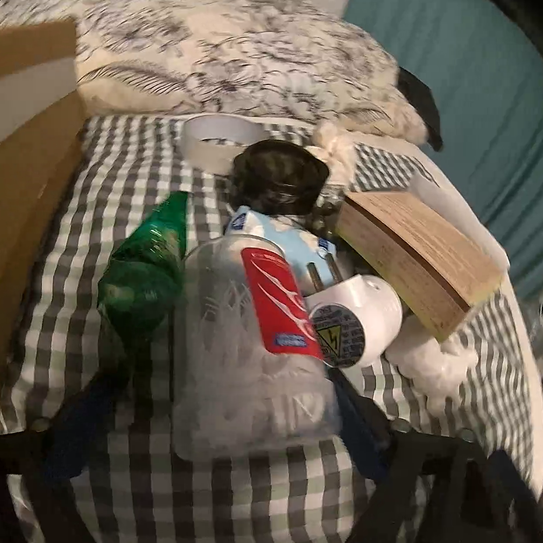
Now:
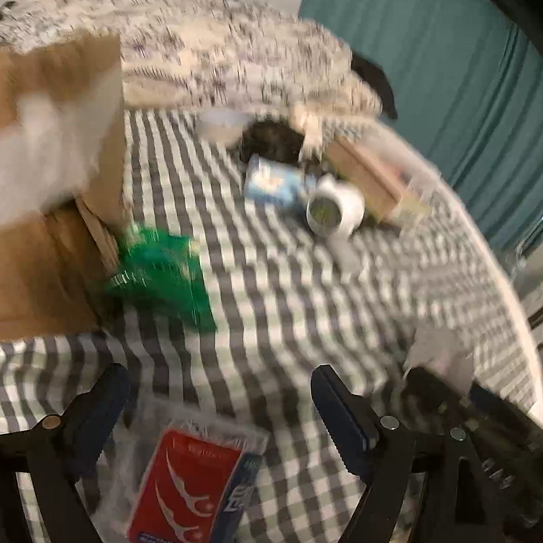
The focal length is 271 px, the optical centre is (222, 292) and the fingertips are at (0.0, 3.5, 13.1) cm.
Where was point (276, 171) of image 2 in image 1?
[271, 235]
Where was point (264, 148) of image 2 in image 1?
[263, 188]
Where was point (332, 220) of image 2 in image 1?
[349, 348]
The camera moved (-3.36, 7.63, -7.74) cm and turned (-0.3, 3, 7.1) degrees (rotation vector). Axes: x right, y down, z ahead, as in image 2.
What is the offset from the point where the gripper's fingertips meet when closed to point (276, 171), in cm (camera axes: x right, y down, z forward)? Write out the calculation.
Match in image 1: (271, 235)
Lens distortion: too large to triangulate
Depth by eye ≈ 24.5 cm
Right of the camera ≈ 5.4 cm
Down from the camera ≈ -12.1 cm
Offset = (right, down, depth) - fingertips = (5.4, -12.1, 24.5) - (0.0, 3.5, 13.1) = (5.4, -15.6, 11.4) cm
Would closing now pinch that exact spot? no
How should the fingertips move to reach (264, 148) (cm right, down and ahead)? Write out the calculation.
Match in image 1: (263, 188)
Lens distortion: too large to triangulate
Depth by eye ≈ 25.7 cm
Right of the camera ≈ 4.5 cm
Down from the camera ≈ -15.4 cm
Offset = (right, down, depth) - fingertips = (4.5, -15.4, 25.7) - (0.0, 3.5, 13.1) = (4.5, -18.9, 12.6) cm
Would closing now pinch that exact spot? no
